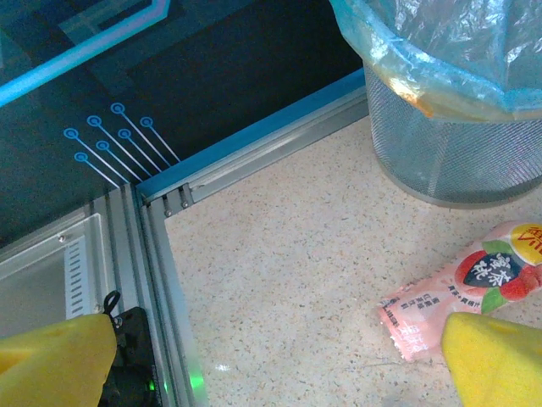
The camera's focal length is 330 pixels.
What depth would a depth sensor at the camera report for pixel (82,376) (centimeters)? Answer in JSON.
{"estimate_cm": 7.8}

Relative to the camera, is pixel (114,147) farther off than pixel (370,258)? Answer in JSON.
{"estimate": true}

Tell me if pixel (211,390) is beyond 30cm from the camera. Answer in JSON.
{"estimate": true}

How far is pixel (282,248) from me, looking through this camera (centimeters)? Answer in JSON.
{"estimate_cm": 41.9}

Tell me how far into the scene pixel (22,319) sits, measured from the camera. (Unit: centimeters) Answer in JSON.
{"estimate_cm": 48.0}

please estimate depth for pixel (333,257)
(Unit: centimeters) Answer in JSON.
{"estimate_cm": 39.6}

Length of the straight line joining pixel (211,390) and pixel (282,248) (centimeters)? Answer in JSON.
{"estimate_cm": 17.8}

